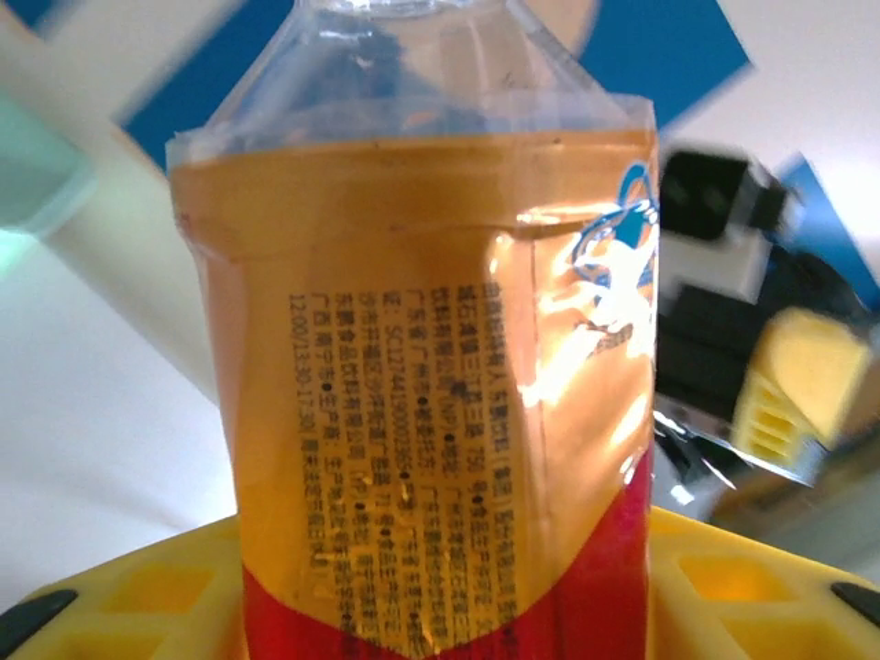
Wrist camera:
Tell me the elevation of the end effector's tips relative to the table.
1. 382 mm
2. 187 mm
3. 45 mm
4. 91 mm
1
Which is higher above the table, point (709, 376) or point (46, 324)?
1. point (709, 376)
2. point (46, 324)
1
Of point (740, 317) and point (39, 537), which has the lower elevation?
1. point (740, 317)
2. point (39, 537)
2
